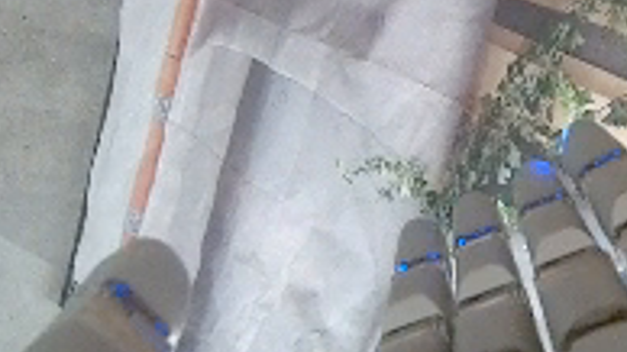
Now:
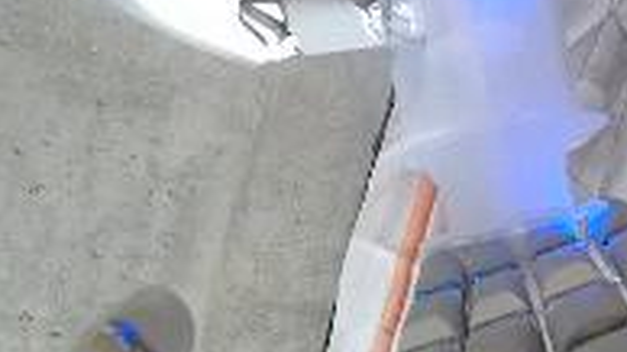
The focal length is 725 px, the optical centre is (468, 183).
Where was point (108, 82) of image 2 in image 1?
out of view
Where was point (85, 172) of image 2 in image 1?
out of view
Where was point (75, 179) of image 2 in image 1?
out of view
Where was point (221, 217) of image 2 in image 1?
out of view
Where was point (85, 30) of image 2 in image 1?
out of view
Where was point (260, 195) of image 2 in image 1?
out of view
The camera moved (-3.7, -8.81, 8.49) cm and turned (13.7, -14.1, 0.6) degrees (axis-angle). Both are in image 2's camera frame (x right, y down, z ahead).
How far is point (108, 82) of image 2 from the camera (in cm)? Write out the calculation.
Match in image 1: out of view, so can't triangulate
Estimated depth: about 82.5 cm
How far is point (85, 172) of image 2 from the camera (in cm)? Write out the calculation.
Match in image 1: out of view, so can't triangulate
Estimated depth: about 82.5 cm
